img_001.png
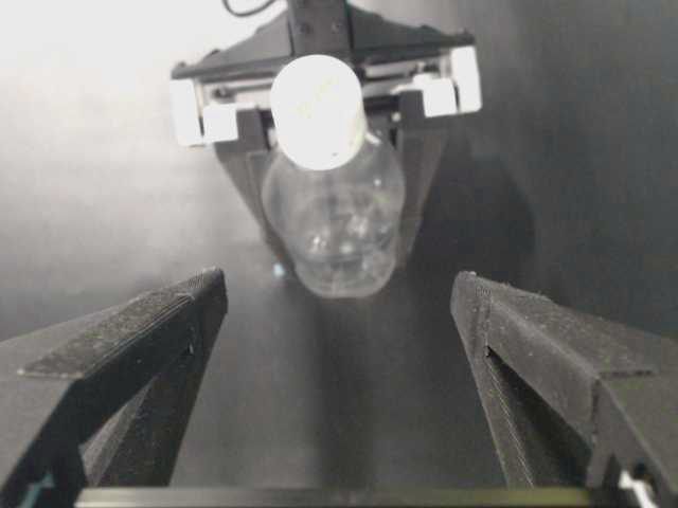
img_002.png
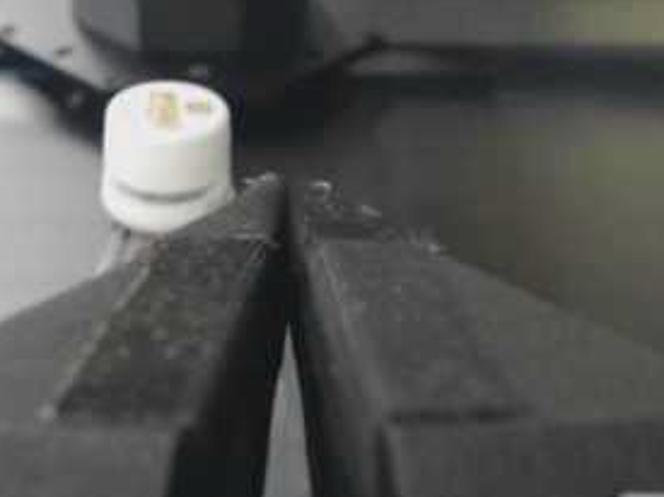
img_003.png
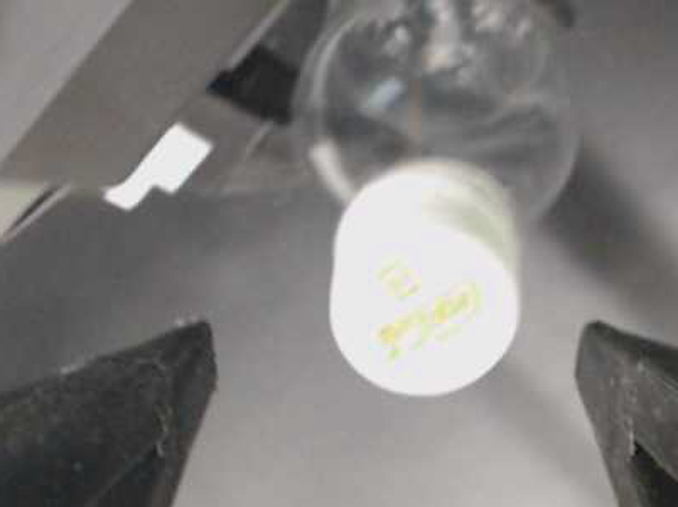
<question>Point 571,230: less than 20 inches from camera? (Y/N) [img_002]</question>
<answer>N</answer>
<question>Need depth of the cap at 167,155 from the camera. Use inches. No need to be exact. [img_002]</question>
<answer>15 inches</answer>
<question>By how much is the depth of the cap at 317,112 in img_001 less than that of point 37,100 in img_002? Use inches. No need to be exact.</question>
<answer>23 inches</answer>
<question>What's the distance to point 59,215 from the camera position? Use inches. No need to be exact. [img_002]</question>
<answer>28 inches</answer>
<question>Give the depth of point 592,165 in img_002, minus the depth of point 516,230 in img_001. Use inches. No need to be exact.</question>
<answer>14 inches</answer>
